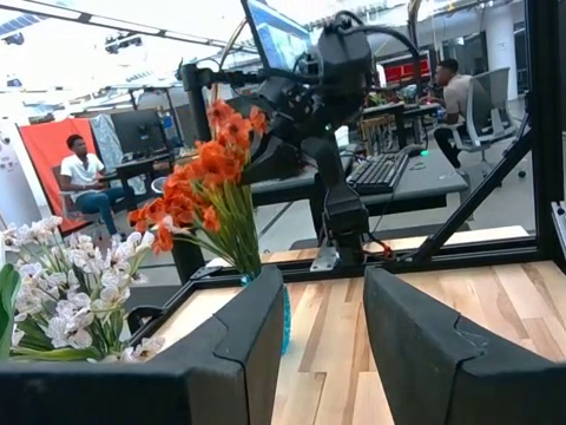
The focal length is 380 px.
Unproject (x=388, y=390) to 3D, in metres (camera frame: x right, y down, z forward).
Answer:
(0.024, 0.040, 0.086)

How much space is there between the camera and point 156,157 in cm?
436.5

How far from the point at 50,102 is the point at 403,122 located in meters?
4.501

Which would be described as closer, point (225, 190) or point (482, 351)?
point (482, 351)

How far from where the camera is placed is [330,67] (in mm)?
449

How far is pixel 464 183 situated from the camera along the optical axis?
3.343 ft

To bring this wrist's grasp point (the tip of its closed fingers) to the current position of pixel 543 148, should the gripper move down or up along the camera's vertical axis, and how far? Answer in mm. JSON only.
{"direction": "up", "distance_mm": 125}

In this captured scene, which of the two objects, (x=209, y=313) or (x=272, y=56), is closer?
(x=209, y=313)

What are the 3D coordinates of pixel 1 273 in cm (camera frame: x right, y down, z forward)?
(-23.5, 5.1, 32.0)

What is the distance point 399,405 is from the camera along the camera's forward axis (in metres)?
0.080

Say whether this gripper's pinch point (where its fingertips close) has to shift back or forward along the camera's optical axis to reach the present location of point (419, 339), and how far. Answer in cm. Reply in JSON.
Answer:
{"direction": "back", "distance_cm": 4.0}

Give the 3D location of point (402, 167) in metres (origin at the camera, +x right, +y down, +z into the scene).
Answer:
(0.402, -0.152, 1.275)

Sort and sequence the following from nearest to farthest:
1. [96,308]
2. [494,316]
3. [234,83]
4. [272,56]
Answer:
[96,308] < [494,316] < [272,56] < [234,83]

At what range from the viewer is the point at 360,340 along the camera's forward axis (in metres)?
0.574

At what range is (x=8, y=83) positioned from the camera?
4.876 m

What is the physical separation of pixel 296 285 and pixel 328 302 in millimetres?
114

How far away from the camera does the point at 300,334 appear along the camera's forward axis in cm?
62.4

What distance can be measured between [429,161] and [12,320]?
1.288 m

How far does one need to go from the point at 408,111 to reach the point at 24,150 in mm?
4864

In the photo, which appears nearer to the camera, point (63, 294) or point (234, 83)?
point (63, 294)

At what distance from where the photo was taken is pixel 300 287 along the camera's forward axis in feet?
2.586

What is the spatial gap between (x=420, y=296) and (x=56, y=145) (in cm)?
593.9

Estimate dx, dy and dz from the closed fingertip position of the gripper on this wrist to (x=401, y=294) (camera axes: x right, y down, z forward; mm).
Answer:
(14, -2, -25)

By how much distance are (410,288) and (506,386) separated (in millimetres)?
44

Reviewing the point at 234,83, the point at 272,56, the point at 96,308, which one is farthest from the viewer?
the point at 234,83

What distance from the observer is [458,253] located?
0.741m

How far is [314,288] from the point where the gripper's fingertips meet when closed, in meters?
0.675
